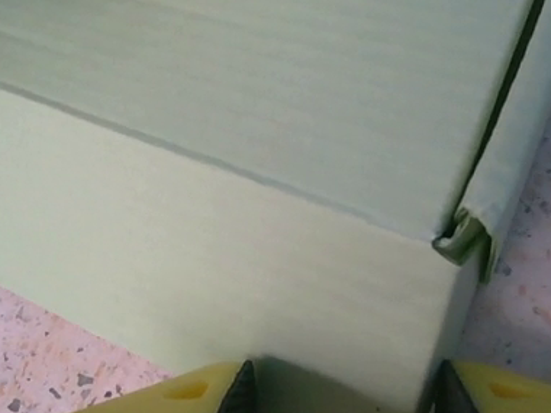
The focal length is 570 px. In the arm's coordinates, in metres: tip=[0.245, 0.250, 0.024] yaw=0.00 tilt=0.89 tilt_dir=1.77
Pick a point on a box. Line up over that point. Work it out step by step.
Box: pixel (229, 122)
Where the gripper would land: (345, 390)
Error right in the image ≈ -0.013 m
Error up in the image ≈ 0.040 m
Image right, in the arm's axes = (cos(yaw), sin(yaw)) = (cos(0.00), sin(0.00)) = (1.000, 0.000)
Image up, in the arm's axes = (-sin(yaw), cos(yaw)) = (0.000, 1.000)
Move = error right × image right + error up × image up = -0.013 × (1.000, 0.000) + 0.040 × (0.000, 1.000) = (-0.013, 0.040) m
Goal = tip + move = (0.245, 0.250) + (-0.013, 0.040) = (0.232, 0.290) m
Length of the move = √((-0.013)² + 0.040²) = 0.042 m
Lined up to begin with (within 0.02 m)? 0.042 ≥ 0.02, so no
